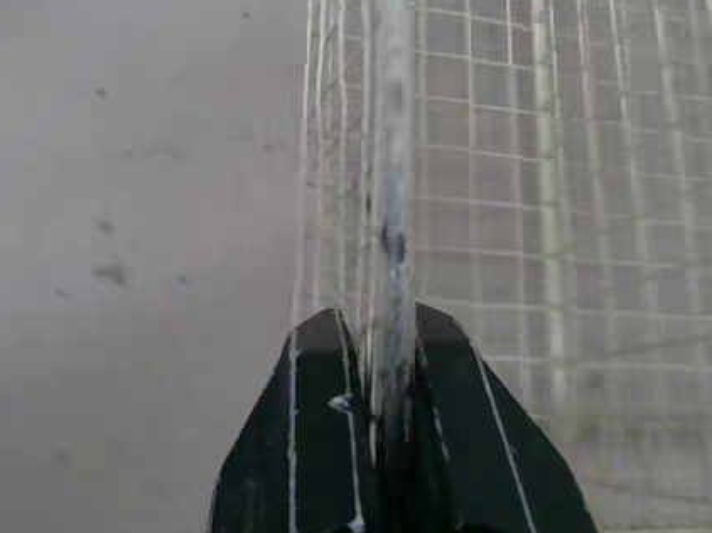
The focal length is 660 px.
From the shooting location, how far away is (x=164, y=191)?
16.8 cm

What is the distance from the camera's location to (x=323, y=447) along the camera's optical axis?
0.211 feet

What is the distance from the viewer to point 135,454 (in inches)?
6.03

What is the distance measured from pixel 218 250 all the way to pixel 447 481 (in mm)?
117

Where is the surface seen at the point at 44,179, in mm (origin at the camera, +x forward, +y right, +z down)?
(161, -78, -22)

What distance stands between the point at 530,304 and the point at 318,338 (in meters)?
0.122

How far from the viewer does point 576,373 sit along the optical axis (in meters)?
0.186

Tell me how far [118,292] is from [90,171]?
3.2 cm

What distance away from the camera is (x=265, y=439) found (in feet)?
0.215

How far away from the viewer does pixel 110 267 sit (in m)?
0.161

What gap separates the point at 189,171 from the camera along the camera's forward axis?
171 mm

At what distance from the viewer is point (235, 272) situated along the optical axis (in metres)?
0.168

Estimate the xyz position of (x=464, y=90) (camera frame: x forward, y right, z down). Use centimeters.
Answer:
(19.5, 3.1, -5.1)

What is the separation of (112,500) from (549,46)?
17.8 cm

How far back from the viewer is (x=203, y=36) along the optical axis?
0.588 feet

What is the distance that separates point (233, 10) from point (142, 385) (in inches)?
4.13

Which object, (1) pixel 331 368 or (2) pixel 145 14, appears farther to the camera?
(2) pixel 145 14

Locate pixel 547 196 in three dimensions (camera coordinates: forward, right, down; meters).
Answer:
(0.196, 0.055, -0.020)

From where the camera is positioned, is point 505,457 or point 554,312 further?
point 554,312

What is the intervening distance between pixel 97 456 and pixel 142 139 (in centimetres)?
8.0

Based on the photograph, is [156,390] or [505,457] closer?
[505,457]
